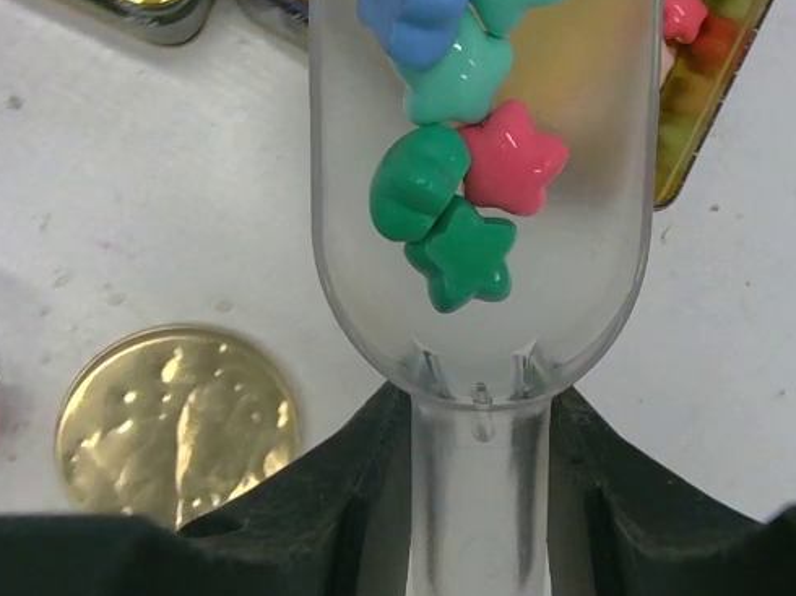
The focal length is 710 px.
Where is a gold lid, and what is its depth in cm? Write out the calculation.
Location: (179, 432)
Endpoints: (62, 479), (276, 367)
Apparent size = √((276 − 62)² + (479 − 367)²) = 242 px
Real size ≈ 8.1 cm
Distance from the camera = focal length × real size / apparent size = 710 × 8.1 / 242 = 23.8 cm
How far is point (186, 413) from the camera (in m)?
0.25
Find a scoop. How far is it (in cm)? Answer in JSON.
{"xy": [484, 359], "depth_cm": 12.1}
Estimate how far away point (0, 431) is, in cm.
24.1
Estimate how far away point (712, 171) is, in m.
0.33
